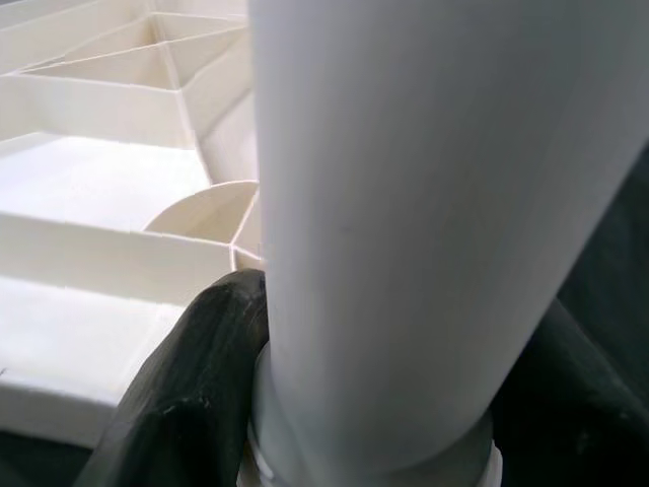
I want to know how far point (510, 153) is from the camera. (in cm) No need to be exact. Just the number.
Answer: 4
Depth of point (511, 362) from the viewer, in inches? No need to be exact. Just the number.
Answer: 2
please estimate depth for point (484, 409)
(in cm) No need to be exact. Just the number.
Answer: 6
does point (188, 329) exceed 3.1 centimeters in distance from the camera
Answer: yes
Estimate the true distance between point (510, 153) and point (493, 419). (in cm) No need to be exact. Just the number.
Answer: 4
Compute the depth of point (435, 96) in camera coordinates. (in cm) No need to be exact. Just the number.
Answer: 4
